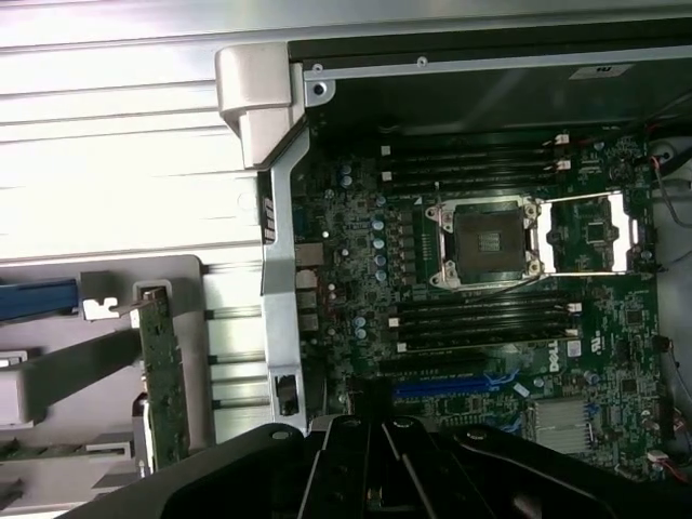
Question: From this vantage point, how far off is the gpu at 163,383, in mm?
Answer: 310 mm.

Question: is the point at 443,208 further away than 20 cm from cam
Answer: Yep.

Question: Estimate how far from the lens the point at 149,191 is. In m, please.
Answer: 0.366 m.

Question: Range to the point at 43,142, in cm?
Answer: 36.4 cm.

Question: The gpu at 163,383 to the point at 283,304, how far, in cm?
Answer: 16.4 cm.

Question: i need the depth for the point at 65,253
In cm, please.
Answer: 36.7 cm.

